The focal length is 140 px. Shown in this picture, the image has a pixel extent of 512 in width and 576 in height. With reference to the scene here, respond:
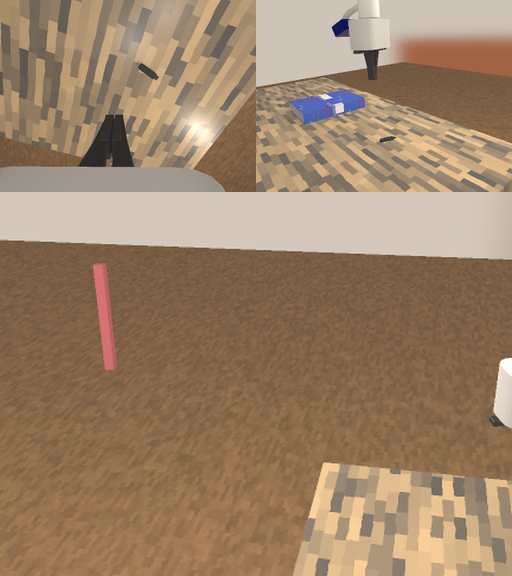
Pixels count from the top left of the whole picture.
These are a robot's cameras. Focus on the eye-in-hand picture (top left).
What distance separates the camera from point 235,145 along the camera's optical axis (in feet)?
4.464

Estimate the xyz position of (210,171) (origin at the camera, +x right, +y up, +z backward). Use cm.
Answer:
(86.7, -79.7, -150.7)

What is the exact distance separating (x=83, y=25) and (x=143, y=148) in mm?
289

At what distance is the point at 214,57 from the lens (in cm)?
25.5

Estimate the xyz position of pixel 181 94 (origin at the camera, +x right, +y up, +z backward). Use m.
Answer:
(0.105, 0.003, -0.284)

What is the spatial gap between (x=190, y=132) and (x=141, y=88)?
15.7 centimetres

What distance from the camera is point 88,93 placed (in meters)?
0.284

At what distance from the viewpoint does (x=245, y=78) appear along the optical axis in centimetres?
27.0

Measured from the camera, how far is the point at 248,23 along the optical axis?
0.233 m

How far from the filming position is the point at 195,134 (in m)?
0.325

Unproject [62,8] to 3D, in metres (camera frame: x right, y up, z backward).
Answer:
(-0.103, 0.138, -0.224)

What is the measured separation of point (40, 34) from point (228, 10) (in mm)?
306

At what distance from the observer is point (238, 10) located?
0.741 ft

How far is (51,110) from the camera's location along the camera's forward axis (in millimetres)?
300

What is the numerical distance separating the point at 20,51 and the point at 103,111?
0.613 ft

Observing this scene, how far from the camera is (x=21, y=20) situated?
0.230 meters

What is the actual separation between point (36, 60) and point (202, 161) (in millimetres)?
1676
